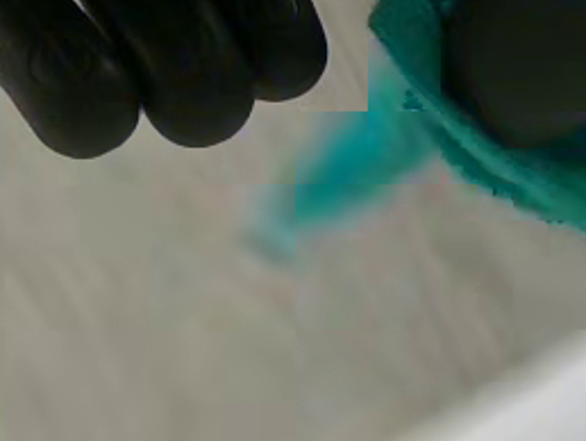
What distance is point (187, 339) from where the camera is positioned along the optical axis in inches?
24.30

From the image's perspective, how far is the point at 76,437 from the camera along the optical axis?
1.983ft

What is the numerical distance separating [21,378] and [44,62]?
1.662 feet

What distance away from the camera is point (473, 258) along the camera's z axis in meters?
0.670

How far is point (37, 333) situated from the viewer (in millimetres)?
589

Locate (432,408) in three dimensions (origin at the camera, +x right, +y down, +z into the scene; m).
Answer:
(0.104, 0.138, 0.673)

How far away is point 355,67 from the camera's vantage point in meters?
0.631

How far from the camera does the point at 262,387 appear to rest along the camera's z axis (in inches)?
25.01

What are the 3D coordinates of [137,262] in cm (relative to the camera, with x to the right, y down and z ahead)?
(-10.4, 2.8, 60.2)

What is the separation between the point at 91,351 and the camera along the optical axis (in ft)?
1.969

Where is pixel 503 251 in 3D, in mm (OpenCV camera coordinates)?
(158, 23, 676)

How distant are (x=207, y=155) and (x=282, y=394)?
6.98 inches

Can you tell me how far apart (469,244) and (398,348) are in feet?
0.306

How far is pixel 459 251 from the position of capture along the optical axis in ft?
2.184

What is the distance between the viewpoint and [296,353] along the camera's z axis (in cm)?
63.9
